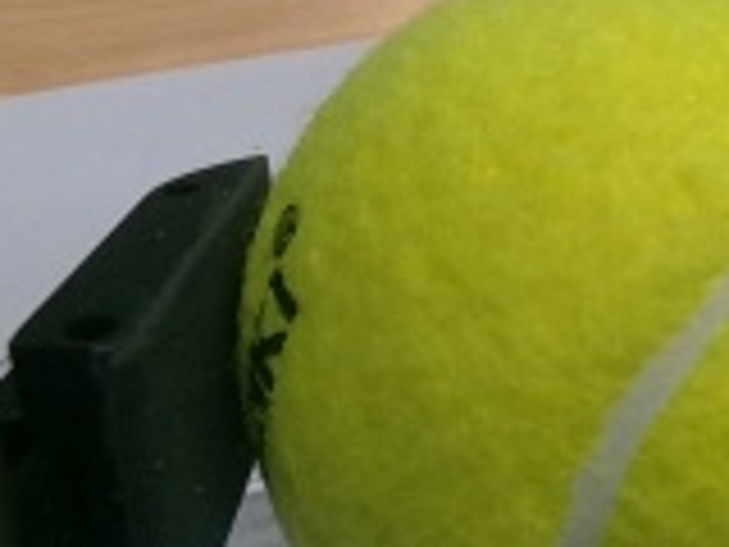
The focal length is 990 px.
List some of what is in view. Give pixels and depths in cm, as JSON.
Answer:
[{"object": "yellow tennis ball", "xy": [635, 335], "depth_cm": 5.3}]

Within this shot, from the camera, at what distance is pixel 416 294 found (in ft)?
0.191

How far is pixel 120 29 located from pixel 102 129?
6.5cm

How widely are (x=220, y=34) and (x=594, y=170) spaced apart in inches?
11.58

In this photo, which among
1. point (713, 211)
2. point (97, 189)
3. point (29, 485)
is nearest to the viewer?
point (713, 211)

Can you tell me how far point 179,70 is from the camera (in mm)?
295

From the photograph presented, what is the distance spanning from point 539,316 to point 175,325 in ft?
0.127

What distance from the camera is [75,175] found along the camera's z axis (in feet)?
0.917

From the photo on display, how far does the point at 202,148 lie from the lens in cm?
28.0

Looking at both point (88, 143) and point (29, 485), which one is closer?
point (29, 485)

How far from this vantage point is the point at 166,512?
82 millimetres

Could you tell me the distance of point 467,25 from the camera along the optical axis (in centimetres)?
6.5

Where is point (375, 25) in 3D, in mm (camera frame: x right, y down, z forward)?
(5, -81, 331)

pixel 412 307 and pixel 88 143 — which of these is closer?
pixel 412 307

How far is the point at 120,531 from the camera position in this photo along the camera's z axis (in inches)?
3.17

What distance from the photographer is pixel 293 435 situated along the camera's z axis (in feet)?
0.221

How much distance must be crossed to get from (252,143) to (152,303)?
200 mm

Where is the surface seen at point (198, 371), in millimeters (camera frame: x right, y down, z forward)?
(-14, 8, 88)
